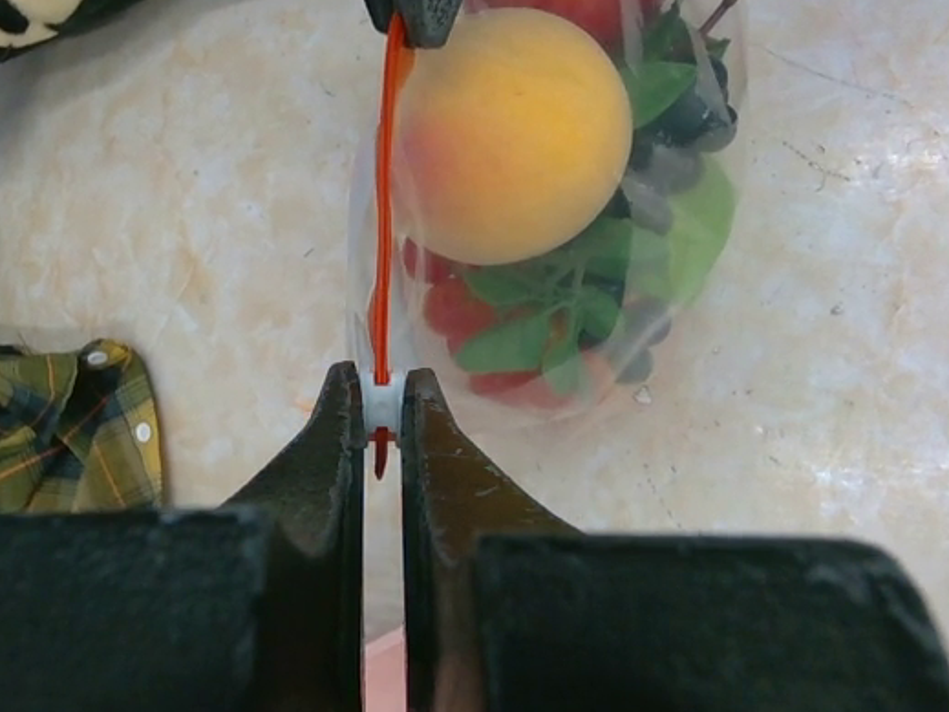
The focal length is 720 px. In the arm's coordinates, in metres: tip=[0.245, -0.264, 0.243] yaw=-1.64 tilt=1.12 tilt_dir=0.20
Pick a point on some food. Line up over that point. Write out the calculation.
Food: pixel (514, 132)
Going straight down, the gripper lands at: (623, 410)
Error right in the image ≈ 0.013 m (as if seen from straight overhead; perspective puts the point's pixel left of the landing spot)
Error up in the image ≈ 0.069 m
Image right, in the arm's axes = (cos(yaw), sin(yaw)) = (cos(-1.64), sin(-1.64)) = (-0.069, -0.998)
Image up, in the arm's axes = (-sin(yaw), cos(yaw)) = (0.998, -0.069)
Move = error right · image right + error up · image up = 0.013 · (-0.069, -0.998) + 0.069 · (0.998, -0.069) = (0.068, -0.018) m
Goal = tip + move = (0.245, -0.264) + (0.068, -0.018) = (0.313, -0.282) m
Distance to move = √(0.068² + (-0.018)²) = 0.070 m
Lined up already (within 0.02 m)? 0.070 ≥ 0.02, so no
